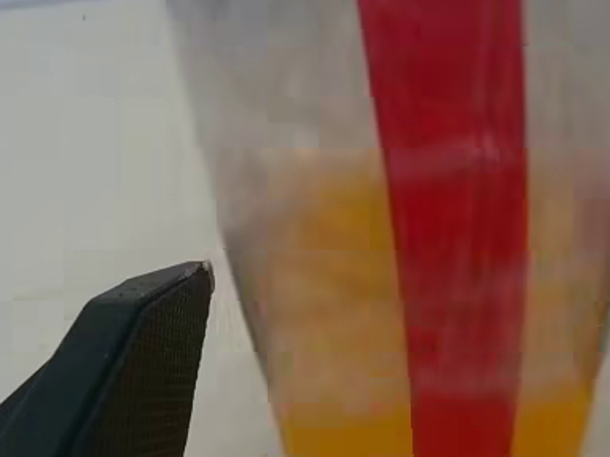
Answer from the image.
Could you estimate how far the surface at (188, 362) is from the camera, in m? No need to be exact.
about 0.09 meters
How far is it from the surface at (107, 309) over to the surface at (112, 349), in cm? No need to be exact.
about 1 centimeter
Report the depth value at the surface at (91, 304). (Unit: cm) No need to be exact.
about 8 centimeters
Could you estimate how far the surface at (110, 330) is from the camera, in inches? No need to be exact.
about 3 inches
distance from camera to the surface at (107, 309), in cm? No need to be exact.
about 8 centimeters
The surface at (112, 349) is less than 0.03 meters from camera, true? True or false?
false
